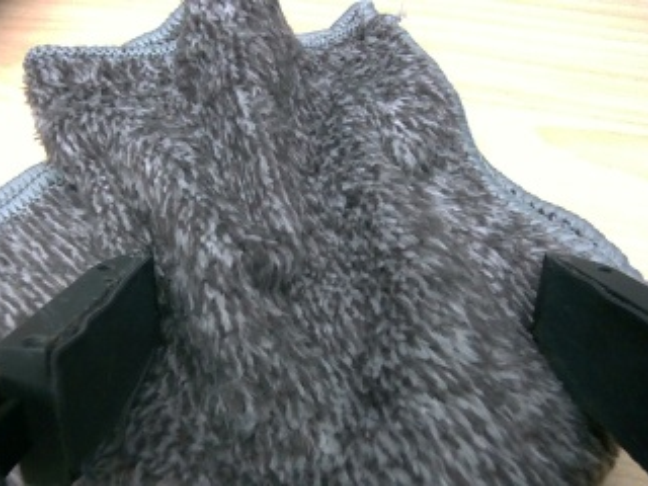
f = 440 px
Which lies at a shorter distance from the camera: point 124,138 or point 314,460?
point 314,460
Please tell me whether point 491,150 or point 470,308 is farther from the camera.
point 491,150
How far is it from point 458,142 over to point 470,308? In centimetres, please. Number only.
4.7
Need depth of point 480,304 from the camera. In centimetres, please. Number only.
8.2
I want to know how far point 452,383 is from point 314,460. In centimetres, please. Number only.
2.5
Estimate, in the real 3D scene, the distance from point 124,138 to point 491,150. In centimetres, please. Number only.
10.6
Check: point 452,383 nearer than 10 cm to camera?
yep
